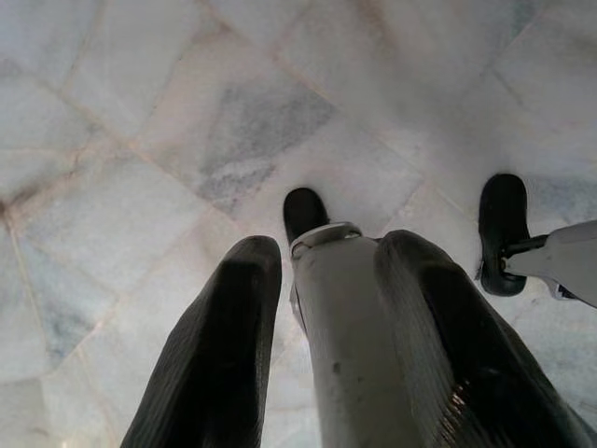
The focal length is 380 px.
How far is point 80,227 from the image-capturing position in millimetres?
653

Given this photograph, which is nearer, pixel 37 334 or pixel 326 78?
pixel 326 78

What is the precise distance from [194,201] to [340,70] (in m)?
0.32

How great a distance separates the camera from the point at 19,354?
0.69 metres

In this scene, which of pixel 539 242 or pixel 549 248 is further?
pixel 539 242

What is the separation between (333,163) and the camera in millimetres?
624

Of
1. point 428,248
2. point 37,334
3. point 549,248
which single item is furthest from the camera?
point 37,334

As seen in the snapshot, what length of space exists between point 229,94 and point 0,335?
0.60 meters

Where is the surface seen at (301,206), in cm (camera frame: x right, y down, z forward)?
(0.2, -2.6, 61.6)

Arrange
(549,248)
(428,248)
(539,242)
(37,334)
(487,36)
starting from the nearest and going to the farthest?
1. (428,248)
2. (549,248)
3. (539,242)
4. (487,36)
5. (37,334)

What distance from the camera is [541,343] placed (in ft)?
2.15

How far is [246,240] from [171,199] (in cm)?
58.5

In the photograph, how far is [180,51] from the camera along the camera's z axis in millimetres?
611

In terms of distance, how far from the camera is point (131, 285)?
66.2 cm

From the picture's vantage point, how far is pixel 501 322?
0.07 meters

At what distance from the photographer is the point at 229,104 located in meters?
0.62

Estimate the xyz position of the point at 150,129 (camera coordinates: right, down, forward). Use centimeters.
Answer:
(-24.9, -15.6, 62.7)

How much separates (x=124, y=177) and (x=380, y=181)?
1.410 feet

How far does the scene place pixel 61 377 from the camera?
0.69 metres

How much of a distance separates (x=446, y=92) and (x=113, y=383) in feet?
2.52

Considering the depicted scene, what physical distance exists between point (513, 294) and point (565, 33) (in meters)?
0.42

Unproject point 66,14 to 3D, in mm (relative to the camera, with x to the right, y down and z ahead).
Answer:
(-381, -340, 614)

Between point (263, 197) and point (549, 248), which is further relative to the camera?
point (263, 197)
